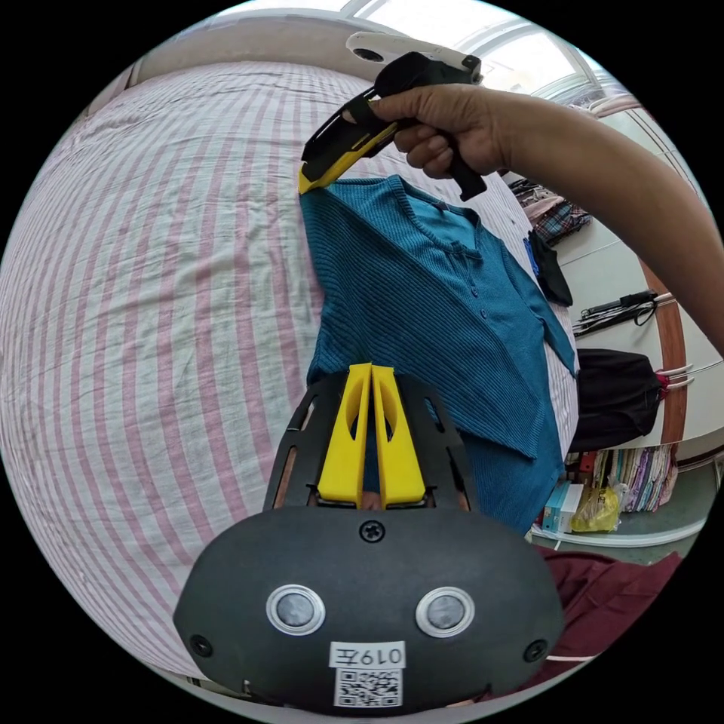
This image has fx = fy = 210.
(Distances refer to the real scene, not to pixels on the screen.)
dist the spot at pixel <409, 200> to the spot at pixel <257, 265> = 0.272 m.
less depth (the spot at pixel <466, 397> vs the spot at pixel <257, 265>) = The spot at pixel <257, 265>.
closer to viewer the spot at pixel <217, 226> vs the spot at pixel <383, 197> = The spot at pixel <217, 226>.
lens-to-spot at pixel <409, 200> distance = 0.282 m.
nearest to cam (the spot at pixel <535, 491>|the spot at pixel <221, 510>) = The spot at pixel <221, 510>.
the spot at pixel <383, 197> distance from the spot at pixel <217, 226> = 0.226 m.
